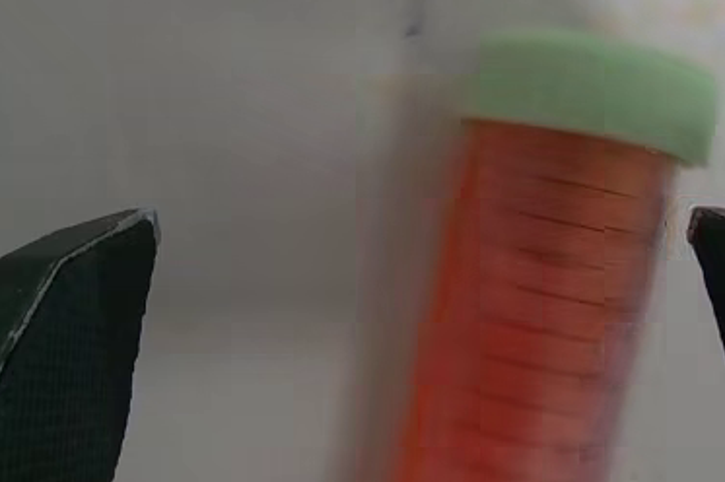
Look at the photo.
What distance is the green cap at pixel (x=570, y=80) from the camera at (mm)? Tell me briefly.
The depth of the green cap at pixel (x=570, y=80) is 104 millimetres.

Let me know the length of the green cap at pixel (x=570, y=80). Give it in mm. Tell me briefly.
At its longest, the green cap at pixel (x=570, y=80) measures roughly 35 millimetres.

